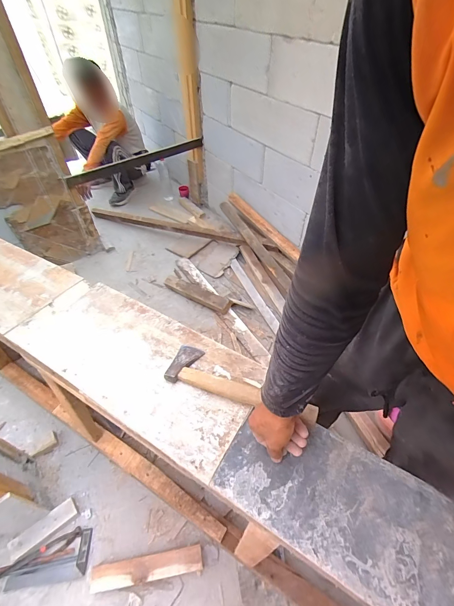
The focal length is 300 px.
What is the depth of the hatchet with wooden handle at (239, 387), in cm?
60.3
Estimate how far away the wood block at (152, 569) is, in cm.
85.2
